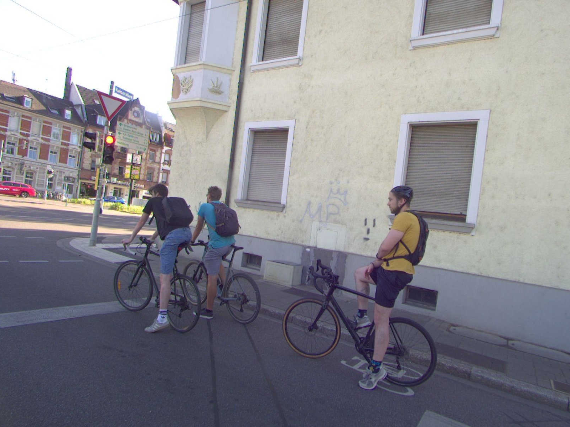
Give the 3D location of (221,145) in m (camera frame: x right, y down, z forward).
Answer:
(-1.68, -1.74, 9.48)

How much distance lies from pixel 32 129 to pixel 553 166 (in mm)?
61610

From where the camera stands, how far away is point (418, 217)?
349 cm

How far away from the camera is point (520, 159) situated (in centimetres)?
560

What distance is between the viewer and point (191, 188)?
396 inches

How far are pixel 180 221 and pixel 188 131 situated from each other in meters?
6.39

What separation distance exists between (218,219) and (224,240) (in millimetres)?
289

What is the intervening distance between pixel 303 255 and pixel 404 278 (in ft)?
14.3

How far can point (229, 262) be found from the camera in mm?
5216

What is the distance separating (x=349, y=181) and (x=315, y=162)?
3.07 ft

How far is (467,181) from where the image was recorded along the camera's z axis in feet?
20.1

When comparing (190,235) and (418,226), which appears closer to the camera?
(418,226)

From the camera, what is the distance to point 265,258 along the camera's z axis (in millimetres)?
8297

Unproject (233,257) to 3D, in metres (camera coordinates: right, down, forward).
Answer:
(-0.73, 0.61, 5.12)

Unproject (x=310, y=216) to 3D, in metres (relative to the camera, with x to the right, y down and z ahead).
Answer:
(0.57, 0.06, 7.72)

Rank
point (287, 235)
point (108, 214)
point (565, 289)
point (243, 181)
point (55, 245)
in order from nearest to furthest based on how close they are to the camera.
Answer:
point (565, 289) < point (287, 235) < point (243, 181) < point (55, 245) < point (108, 214)

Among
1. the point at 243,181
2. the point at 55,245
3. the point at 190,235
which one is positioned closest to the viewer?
the point at 190,235

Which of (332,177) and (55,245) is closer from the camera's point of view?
(332,177)

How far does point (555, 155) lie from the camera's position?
533 centimetres

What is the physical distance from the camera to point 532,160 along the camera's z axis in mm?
5482

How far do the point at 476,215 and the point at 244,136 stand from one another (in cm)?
566

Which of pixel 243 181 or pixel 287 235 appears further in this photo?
pixel 243 181

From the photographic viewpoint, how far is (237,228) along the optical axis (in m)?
5.05
